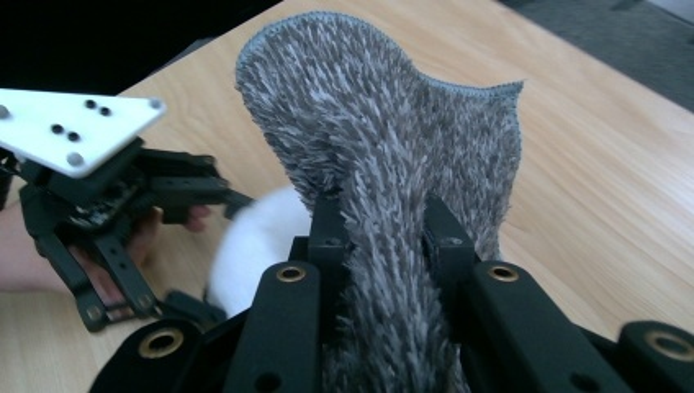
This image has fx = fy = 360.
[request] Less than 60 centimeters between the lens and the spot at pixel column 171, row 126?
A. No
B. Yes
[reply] B.
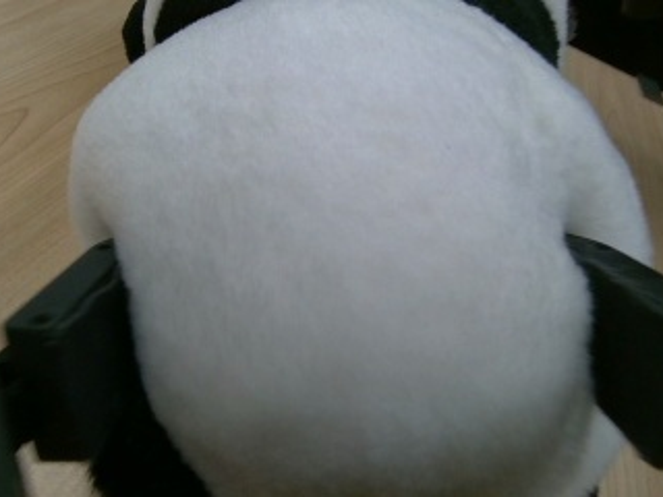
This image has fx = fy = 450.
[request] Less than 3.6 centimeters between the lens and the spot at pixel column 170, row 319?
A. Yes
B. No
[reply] B.
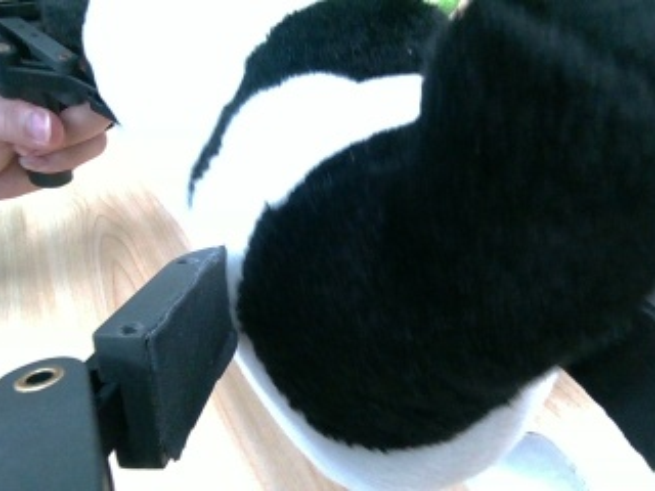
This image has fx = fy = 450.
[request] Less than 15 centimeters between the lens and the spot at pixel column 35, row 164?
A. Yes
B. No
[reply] B.
